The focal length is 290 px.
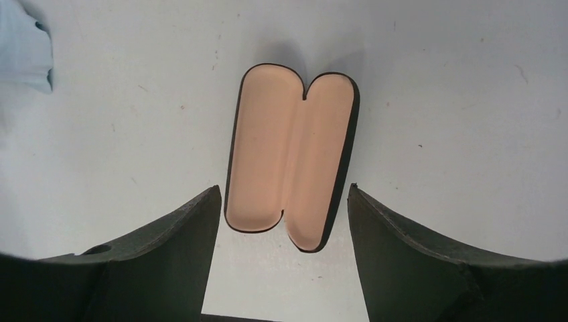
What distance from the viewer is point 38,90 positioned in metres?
0.381

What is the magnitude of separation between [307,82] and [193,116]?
132 millimetres

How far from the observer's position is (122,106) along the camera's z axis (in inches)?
13.53

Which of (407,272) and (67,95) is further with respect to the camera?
(67,95)

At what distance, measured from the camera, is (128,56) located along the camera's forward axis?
1.089ft

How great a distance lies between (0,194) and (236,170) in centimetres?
42.6

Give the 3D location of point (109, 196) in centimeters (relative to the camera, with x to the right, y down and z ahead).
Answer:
(-22.8, 4.6, 36.9)

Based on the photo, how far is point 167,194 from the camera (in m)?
0.342

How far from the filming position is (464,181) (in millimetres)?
248

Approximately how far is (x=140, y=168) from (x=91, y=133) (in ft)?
0.281

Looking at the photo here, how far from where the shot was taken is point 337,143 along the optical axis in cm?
24.6

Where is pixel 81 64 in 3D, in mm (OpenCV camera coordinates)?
(-254, -119, 354)

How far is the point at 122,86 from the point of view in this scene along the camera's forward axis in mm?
340

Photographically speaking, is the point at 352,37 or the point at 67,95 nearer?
the point at 352,37

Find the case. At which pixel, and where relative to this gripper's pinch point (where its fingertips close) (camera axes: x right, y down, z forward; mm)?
(291,154), offset (7, -23, 136)

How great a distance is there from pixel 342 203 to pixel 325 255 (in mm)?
58

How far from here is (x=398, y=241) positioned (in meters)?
0.083
